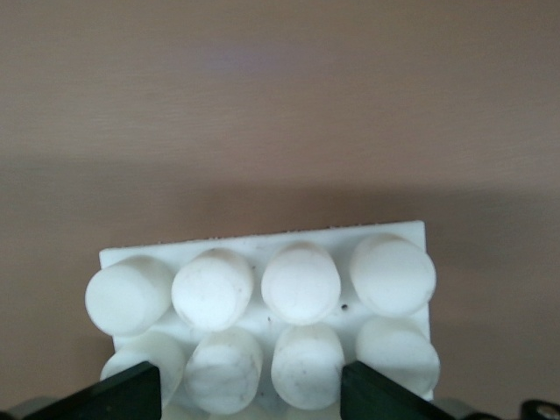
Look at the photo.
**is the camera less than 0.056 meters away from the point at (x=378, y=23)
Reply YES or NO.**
NO

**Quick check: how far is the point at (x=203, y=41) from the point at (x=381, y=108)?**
0.073 meters

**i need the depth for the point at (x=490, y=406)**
0.091 meters

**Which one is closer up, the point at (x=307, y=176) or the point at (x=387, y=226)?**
the point at (x=387, y=226)

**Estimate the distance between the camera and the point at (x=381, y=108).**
0.130 meters

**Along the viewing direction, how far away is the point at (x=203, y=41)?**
0.131 meters

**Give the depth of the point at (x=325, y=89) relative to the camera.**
0.130 meters

